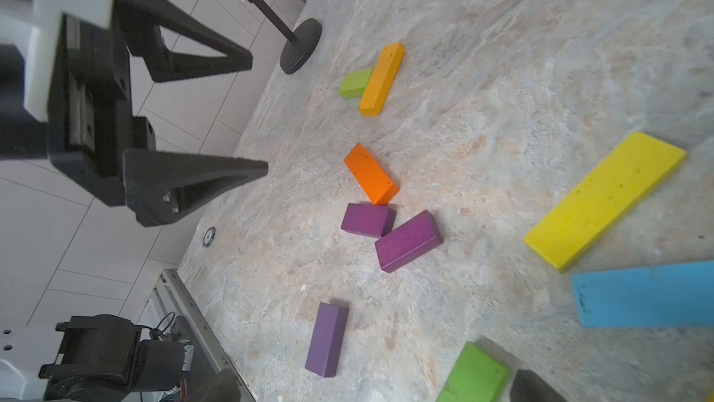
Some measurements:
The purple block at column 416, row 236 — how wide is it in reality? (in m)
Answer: 0.032 m.
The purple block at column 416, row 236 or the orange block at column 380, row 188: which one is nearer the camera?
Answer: The purple block.
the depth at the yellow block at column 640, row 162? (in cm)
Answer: 16.8 cm.
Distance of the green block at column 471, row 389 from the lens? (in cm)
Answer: 18.3 cm.
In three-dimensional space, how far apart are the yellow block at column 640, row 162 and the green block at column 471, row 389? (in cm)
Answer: 16.7 cm.
